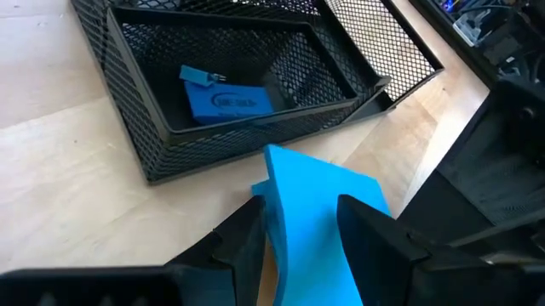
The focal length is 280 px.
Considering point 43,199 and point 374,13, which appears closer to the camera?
point 43,199

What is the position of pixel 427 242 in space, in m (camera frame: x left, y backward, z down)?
(-0.037, -0.066, 0.021)

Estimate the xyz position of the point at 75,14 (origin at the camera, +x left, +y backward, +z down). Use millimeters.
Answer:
(93, -127, -66)

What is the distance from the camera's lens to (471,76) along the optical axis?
17.70 inches

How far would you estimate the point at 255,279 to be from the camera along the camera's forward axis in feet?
0.266

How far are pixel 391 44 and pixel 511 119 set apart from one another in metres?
0.127

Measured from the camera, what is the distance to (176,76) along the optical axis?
13.0cm

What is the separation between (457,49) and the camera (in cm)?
46.8

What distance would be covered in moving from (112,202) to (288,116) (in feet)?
0.240

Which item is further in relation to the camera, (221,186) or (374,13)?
(374,13)

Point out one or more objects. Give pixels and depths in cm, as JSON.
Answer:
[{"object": "tray", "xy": [162, 127], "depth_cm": 8.0}]

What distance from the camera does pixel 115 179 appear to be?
0.102 meters

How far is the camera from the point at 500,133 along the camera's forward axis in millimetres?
117

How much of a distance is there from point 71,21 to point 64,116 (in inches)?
2.08

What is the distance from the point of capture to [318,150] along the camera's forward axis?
0.168m

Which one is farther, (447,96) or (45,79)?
(447,96)

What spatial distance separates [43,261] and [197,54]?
100mm

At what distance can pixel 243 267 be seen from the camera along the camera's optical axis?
0.066m
